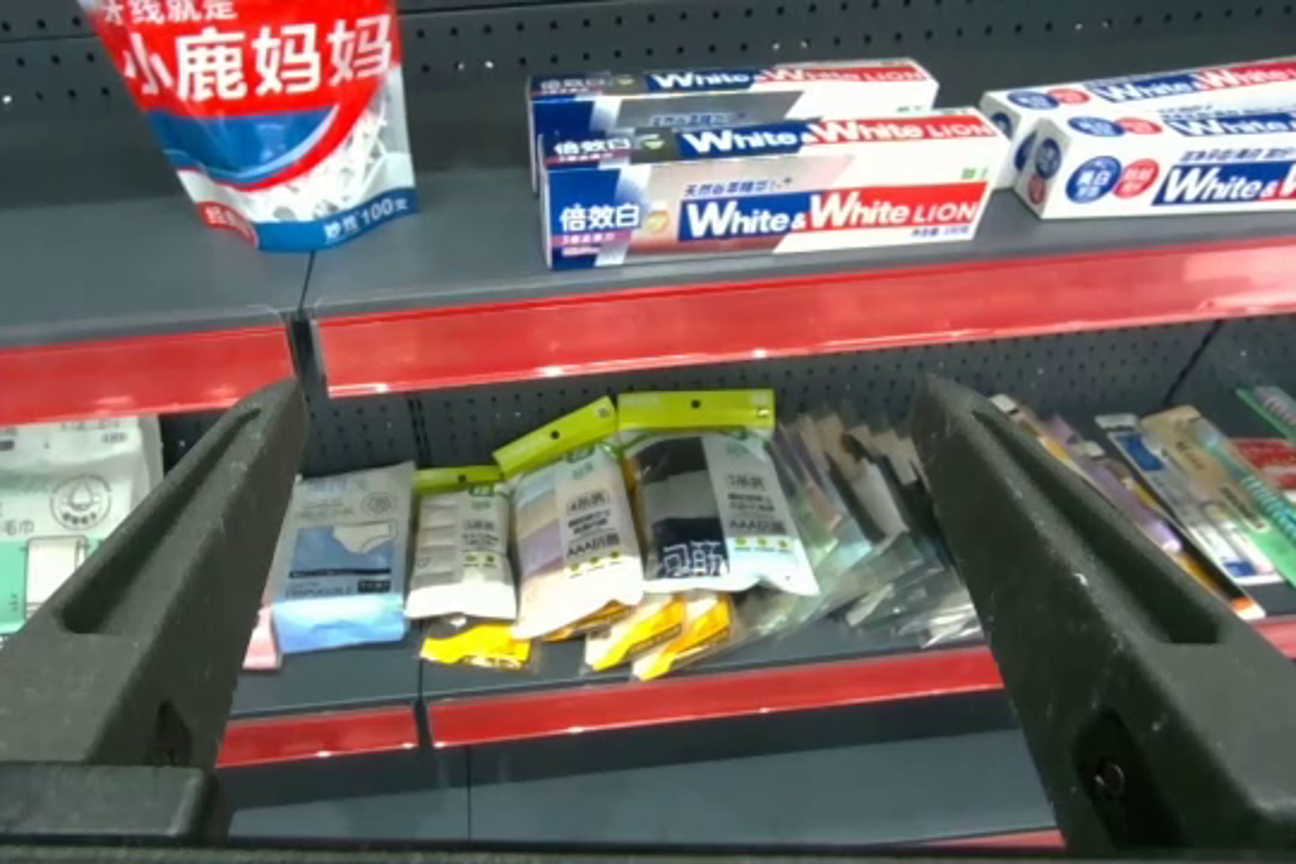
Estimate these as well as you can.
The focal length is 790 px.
Q1. To grasp the box @ 872,181, what opening width is needed?
Options: 13.4 cm | 28.7 cm | 6.3 cm
A1. 6.3 cm

Q2. What is the maximum extent of the box @ 872,181?
Options: 13.5 cm | 22.0 cm | 36.0 cm
A2. 22.0 cm

